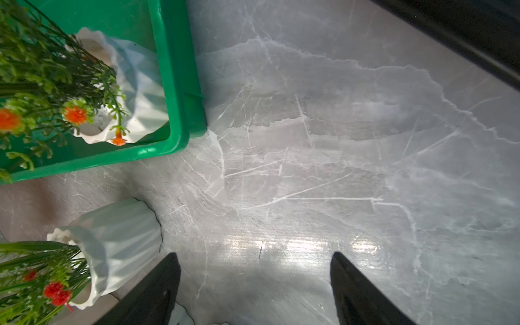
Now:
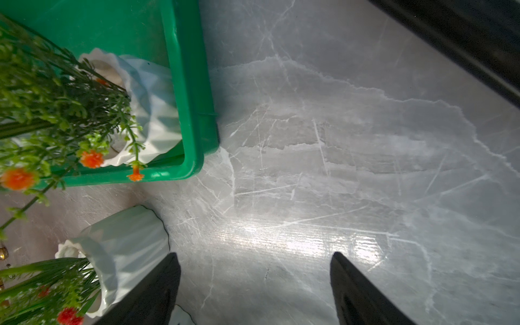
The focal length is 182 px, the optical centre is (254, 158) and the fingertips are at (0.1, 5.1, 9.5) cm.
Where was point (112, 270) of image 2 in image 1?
[102, 256]
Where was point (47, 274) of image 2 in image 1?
[34, 257]
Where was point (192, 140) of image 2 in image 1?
[178, 113]
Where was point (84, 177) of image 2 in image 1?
[73, 162]
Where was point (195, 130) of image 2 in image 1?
[181, 105]
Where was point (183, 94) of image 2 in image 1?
[168, 68]
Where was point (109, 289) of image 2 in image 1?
[99, 276]
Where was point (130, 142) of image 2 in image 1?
[113, 109]
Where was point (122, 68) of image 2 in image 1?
[109, 44]
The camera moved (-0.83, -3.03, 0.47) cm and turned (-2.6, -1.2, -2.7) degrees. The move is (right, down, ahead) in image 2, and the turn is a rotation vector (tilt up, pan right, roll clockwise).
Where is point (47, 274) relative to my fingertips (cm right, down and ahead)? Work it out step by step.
Same point in image 1: (34, 257)
Lens distortion: small
With the camera's turn undone = (34, 257) rotated by (2.6, 1.2, 2.7) degrees = (44, 235)
Disparity in y = 235 - 274 = -39 px
Pixels from centre = 235 - 158 = 77 px
Depth = (focal length * move down - pixels from centre * move ahead) / disparity = (182 * (-3.03) - 77 * 0.47) / (-39) = (-551.46 - 36.19) / (-39) = -587.65 / (-39) = 15.1 cm
Right of the camera ~ -17.2 cm
Down from the camera ~ 9.0 cm
Offset = (right, down, depth) - fingertips = (-17.2, 9.0, 15.1) - (0.1, 5.1, 9.5) = (-17.3, 3.9, 5.6) cm
Between the fingers? no
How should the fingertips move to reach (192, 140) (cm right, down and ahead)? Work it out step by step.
Same point in image 1: (178, 113)
Lens distortion: small
With the camera's turn undone = (178, 113) rotated by (2.6, 1.2, 2.7) degrees = (184, 101)
Disparity in y = 101 - 140 = -39 px
Pixels from centre = 101 - 158 = -57 px
Depth = (focal length * move down - pixels from centre * move ahead) / disparity = (182 * (-3.03) - (-57) * 0.47) / (-39) = (-551.46 - (-26.79)) / (-39) = -524.67 / (-39) = 13.5 cm
Right of the camera = (x - centre x) * depth / focal length = (192 - 254) * 13.5 / 182 = -4.6 cm
Down from the camera = (y - centre y) * depth / focal length = (140 - 158) * 13.5 / 182 = -1.3 cm
Offset = (right, down, depth) - fingertips = (-4.6, -1.3, 13.5) - (0.1, 5.1, 9.5) = (-4.7, -6.4, 4.0) cm
Between the fingers? no
